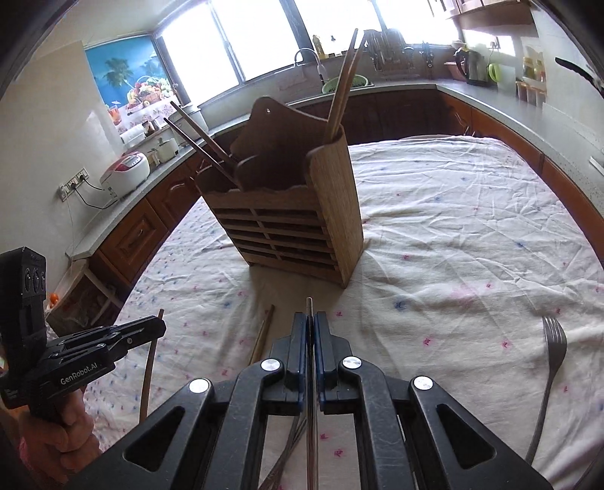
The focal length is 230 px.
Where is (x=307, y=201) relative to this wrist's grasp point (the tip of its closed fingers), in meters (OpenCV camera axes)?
(-0.001, -0.079, 0.039)

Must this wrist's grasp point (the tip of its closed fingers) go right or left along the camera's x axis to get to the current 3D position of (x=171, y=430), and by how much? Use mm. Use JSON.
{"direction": "left", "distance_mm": 41}

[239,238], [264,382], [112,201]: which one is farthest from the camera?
[112,201]

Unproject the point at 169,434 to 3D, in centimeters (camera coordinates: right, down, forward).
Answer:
(-4.1, 5.2, 4.5)

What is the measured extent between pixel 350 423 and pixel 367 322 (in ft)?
0.30

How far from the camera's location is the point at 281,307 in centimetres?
23.9

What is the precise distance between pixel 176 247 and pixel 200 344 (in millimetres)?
257

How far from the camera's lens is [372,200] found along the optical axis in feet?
1.04

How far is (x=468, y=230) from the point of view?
227mm

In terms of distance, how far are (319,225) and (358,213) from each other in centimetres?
6.5

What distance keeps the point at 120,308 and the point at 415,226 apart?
127.2 cm

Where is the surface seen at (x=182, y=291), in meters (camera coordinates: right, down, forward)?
(-0.185, 0.048, 0.308)

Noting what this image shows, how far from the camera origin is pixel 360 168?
0.40m

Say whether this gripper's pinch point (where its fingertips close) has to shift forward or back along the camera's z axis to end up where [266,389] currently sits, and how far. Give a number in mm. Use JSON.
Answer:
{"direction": "back", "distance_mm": 59}

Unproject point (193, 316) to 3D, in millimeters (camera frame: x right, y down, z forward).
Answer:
(-146, 74, 267)

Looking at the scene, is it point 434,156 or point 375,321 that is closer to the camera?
point 375,321

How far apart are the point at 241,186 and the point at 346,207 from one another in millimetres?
94

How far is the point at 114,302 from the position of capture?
0.85 m

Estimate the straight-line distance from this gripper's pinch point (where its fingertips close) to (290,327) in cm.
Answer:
9.6

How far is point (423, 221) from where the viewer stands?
26.0cm

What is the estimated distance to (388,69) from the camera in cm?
108.6

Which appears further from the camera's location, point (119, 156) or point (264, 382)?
point (119, 156)

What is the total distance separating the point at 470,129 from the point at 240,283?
3.131 ft

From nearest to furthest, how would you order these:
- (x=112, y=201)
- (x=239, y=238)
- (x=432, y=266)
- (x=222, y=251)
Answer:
1. (x=432, y=266)
2. (x=239, y=238)
3. (x=222, y=251)
4. (x=112, y=201)

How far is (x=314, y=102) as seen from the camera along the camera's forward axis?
3.563 feet

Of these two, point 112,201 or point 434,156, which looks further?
point 112,201

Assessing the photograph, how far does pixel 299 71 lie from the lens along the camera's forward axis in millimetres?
1342
